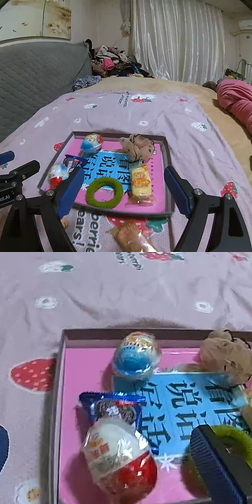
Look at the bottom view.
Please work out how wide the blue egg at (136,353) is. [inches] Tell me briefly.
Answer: About 2.0 inches.
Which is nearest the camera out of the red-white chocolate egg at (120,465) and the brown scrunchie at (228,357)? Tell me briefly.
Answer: the red-white chocolate egg
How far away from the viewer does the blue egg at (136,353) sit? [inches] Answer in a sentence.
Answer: The depth is 11.4 inches.
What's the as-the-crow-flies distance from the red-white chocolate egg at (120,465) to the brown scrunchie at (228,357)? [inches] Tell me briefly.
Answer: Just about 7.5 inches.
